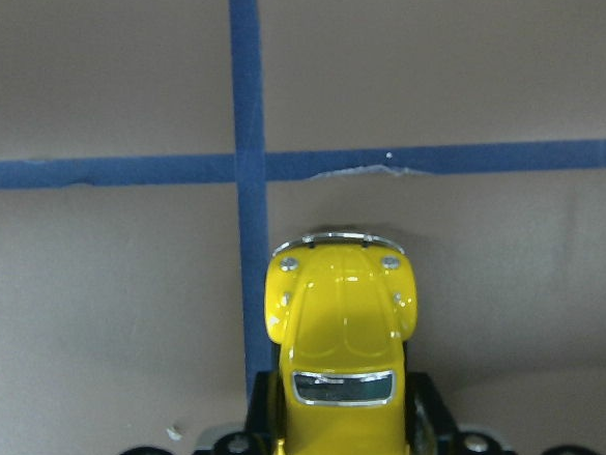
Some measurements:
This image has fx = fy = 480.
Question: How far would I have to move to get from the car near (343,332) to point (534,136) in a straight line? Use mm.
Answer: 94

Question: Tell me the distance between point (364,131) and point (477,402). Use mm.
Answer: 105

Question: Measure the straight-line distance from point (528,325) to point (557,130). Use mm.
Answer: 69

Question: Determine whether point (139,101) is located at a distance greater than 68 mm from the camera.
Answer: yes

